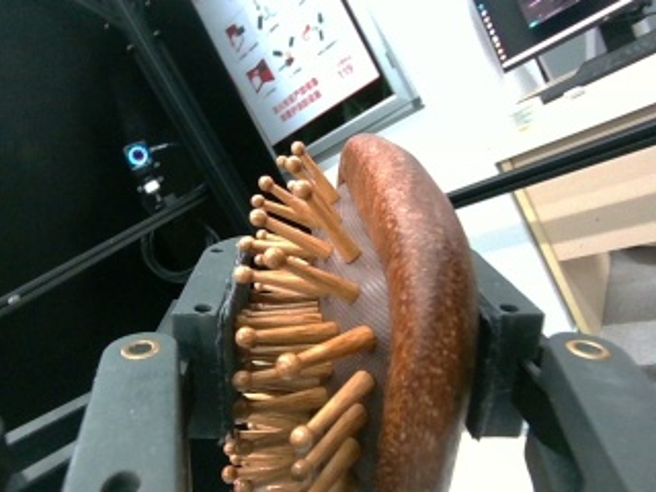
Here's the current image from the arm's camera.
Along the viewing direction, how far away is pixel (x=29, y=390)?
42.3 inches
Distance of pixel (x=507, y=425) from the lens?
3.3 inches
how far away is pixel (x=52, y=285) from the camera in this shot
42.9 inches
